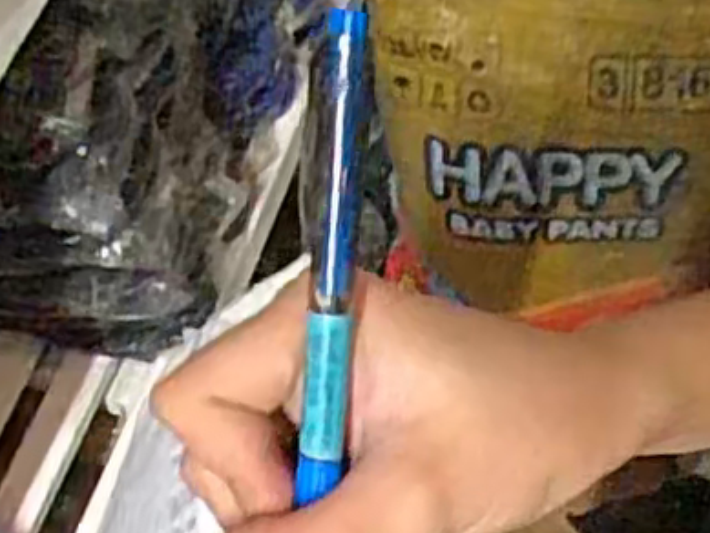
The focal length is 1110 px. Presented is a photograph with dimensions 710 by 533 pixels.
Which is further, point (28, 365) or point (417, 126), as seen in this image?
point (417, 126)

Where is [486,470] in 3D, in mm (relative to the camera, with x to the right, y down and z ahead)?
(28, 43, 231)

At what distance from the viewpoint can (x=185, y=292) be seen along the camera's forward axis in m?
0.816

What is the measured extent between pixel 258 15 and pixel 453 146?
0.250m

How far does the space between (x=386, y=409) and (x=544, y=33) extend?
81.5cm

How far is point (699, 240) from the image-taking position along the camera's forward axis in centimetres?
109.7

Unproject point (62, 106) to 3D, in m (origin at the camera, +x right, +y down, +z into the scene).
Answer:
(-0.160, -0.088, 0.626)

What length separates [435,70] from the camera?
3.359 ft

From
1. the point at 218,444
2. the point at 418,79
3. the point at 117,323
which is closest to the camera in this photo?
the point at 218,444

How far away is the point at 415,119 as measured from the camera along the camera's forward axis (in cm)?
106.7

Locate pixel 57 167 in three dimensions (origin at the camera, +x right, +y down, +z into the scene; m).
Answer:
(-0.170, -0.057, 0.649)

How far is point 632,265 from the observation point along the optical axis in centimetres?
112.5

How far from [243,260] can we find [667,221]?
42.7 cm

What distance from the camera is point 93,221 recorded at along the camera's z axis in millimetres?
697

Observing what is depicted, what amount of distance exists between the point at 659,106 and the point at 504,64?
14.8 cm

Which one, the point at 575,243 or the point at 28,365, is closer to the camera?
the point at 28,365

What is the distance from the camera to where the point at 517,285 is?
1.161 m

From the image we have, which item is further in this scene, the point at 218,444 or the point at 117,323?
the point at 117,323

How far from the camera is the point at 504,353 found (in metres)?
0.245

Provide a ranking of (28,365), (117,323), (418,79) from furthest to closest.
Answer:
(418,79) > (28,365) > (117,323)

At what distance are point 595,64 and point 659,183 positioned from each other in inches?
5.59

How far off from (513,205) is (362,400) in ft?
2.906

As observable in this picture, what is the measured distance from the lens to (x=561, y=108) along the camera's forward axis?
1019 mm
